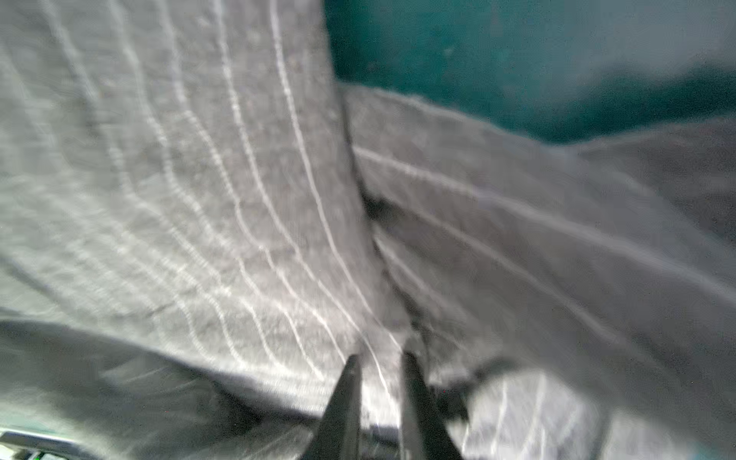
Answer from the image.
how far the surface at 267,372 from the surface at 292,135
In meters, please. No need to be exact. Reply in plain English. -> distance from the surface at 267,372 to the surface at 292,135 is roughly 0.10 m
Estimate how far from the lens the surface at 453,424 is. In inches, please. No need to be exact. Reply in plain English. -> From where the picture was taken, the surface at 453,424 is about 4 in away.
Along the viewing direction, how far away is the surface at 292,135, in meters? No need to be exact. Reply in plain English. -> The z-distance from the camera to the surface at 292,135 is 0.07 m.
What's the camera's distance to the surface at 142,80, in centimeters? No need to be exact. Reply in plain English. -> The surface at 142,80 appears at a camera distance of 6 cm.
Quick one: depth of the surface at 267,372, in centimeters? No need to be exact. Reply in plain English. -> The z-distance from the camera to the surface at 267,372 is 12 cm.
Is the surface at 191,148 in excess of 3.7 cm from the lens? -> yes
